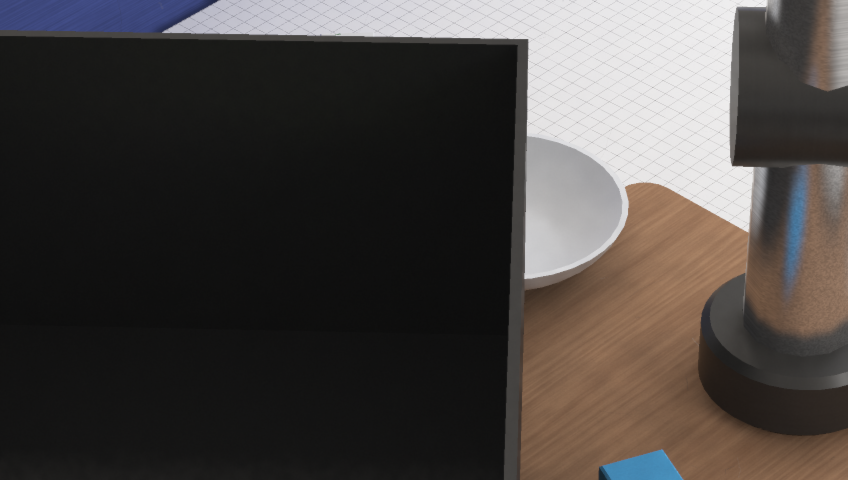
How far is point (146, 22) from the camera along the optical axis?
1.608 metres

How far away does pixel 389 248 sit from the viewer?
1372 mm

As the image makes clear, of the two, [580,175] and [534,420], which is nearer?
[534,420]

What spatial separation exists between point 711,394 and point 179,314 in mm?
257

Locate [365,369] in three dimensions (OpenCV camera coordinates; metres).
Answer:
(-0.028, 0.061, 1.382)

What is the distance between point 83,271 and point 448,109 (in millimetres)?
199

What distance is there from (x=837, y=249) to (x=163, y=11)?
1.545 feet

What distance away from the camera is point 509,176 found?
1344mm

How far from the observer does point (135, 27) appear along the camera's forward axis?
5.258ft

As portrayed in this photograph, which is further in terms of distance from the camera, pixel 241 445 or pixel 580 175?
pixel 580 175

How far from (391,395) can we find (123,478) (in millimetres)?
133

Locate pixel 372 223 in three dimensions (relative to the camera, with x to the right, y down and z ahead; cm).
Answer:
(-2.4, -0.8, 136.4)

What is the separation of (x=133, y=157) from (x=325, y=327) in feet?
0.428

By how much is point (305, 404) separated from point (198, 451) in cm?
5.8

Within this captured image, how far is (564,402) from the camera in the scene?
1367 millimetres

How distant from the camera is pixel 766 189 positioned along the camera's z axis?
1.295m

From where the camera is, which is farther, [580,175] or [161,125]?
[580,175]

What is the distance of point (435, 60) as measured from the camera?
1.306m

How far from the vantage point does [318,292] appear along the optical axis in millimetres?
1390

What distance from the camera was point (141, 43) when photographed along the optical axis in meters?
1.308

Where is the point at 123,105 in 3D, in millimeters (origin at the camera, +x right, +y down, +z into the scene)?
(-136, -61, 1329)
